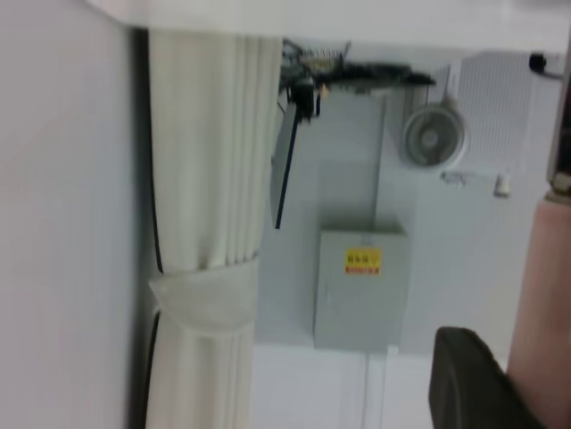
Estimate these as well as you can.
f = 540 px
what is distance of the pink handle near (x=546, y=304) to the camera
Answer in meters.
0.1 m
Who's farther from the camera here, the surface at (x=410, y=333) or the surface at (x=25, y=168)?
The surface at (x=410, y=333)
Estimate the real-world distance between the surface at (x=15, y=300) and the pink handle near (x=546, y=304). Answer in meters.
0.5 m
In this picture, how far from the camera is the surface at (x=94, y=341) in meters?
0.7 m
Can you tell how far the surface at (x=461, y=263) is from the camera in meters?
3.2 m
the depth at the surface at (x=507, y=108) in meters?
2.9 m
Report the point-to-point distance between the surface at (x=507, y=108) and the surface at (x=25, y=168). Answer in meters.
2.9 m
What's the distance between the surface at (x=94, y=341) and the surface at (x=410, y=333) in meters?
2.8 m
